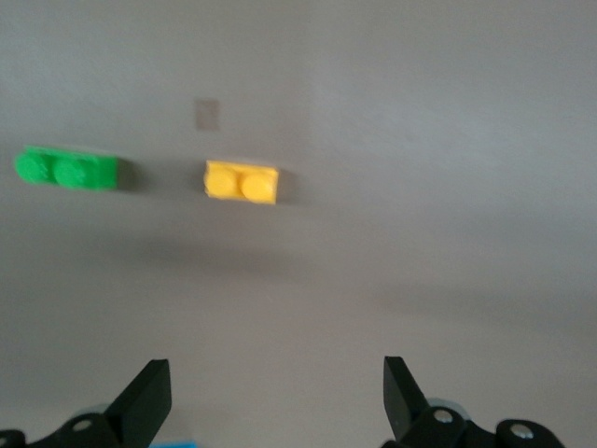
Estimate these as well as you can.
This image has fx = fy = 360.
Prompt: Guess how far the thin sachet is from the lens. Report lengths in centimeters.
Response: I can't see the thin sachet here.

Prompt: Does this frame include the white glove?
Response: Nope.

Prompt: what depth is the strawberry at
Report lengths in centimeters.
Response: I can't answer that: there isn't a strawberry in the photo.

